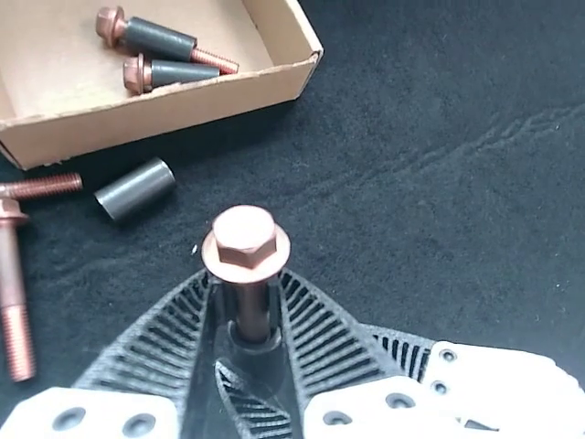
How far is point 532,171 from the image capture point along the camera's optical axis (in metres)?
0.288

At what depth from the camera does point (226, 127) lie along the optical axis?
0.236 meters

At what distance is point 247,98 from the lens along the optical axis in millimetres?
226

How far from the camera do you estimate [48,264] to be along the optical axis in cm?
18.7

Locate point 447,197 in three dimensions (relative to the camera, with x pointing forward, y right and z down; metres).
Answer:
(0.261, 0.097, -0.014)

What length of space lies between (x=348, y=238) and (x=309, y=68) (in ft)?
0.314

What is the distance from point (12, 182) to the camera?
0.635ft

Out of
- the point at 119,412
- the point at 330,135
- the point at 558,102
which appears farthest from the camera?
the point at 558,102

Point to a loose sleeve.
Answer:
[135, 189]

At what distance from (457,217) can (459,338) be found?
2.91 inches

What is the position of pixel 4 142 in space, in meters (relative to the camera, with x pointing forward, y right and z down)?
(0.172, -0.120, -0.032)

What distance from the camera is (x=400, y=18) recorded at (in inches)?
12.10

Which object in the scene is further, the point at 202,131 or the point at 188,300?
the point at 202,131

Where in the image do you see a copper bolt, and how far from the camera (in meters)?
[245, 240], 0.105 meters

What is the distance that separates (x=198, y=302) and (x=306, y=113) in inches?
6.83

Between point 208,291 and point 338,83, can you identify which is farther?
point 338,83

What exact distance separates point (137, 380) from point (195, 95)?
15.1cm

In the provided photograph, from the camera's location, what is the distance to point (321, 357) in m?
0.090

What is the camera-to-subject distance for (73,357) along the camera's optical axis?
6.97 inches
